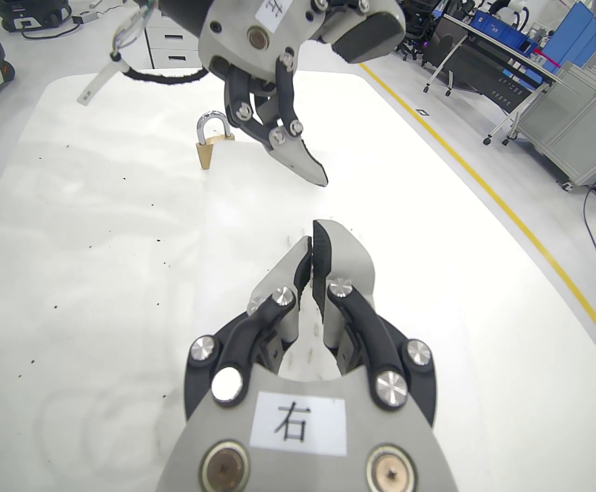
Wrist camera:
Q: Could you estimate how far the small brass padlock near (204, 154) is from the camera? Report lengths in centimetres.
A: It's 25.3 centimetres away.
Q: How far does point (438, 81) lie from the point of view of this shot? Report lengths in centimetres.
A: Looks like 296.5 centimetres.
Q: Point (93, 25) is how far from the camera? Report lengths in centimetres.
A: Estimated at 216.4 centimetres.
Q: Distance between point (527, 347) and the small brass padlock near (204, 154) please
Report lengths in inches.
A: Around 15.6 inches, point to point.
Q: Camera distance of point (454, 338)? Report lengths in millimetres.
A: Somewhere near 194 millimetres.
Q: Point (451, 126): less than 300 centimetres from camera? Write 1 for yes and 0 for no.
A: 1
